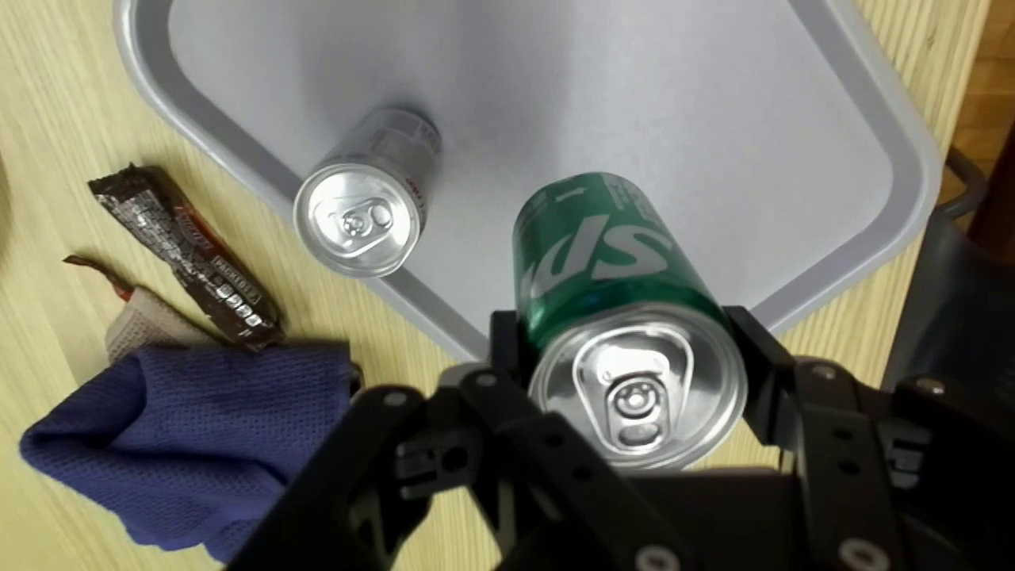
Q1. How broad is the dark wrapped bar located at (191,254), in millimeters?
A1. 33 mm

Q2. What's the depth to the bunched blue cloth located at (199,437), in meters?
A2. 0.366 m

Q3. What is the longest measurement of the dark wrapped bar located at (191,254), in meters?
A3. 0.132 m

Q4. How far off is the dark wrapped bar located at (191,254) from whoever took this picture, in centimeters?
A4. 34.3 cm

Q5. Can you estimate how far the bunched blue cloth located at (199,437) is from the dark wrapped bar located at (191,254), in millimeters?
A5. 117 mm

